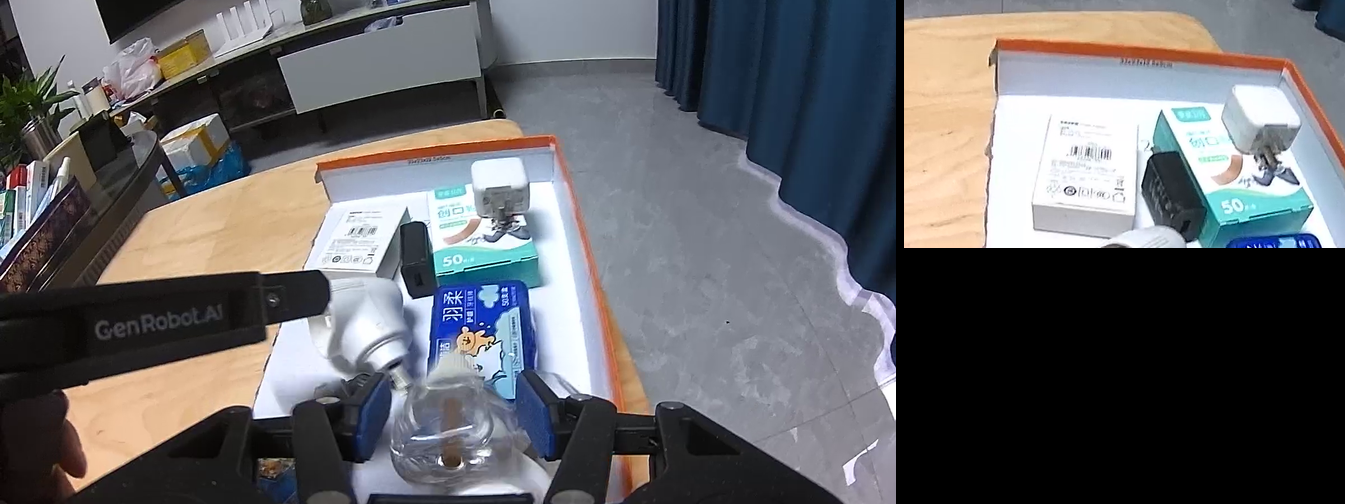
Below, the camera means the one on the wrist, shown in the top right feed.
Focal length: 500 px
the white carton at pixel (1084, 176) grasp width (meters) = 0.058
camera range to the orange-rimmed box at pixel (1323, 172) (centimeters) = 35.0
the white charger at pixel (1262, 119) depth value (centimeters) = 31.1
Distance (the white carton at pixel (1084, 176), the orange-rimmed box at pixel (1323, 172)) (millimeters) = 168
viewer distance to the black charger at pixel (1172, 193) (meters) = 0.286
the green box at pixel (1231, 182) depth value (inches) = 11.9
